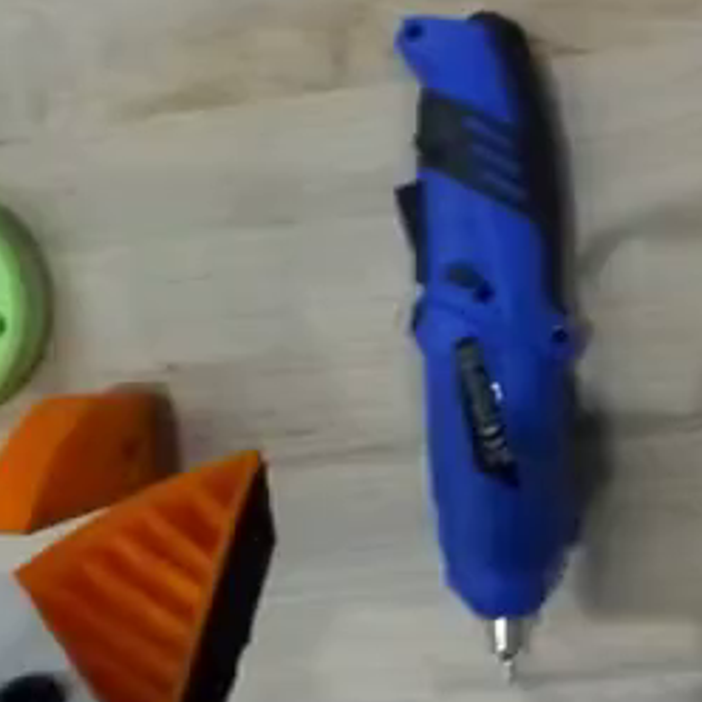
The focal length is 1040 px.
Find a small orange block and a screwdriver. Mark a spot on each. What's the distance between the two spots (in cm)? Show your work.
Small orange block: pixel (75, 459), depth ~ 33.5 cm
Screwdriver: pixel (491, 329), depth ~ 33.5 cm
Difference in the image plane ~ 14.1 cm
Depth difference = 33.5 - 33.5 = 0.0 cm
Distance = sqrt(difference in the image plane**2 + depth difference**2) = sqrt(14.1**2 + 0.0**2) = 14.1 cm
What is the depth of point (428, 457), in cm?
35.0
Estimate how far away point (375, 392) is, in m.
0.383
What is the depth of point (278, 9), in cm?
37.6
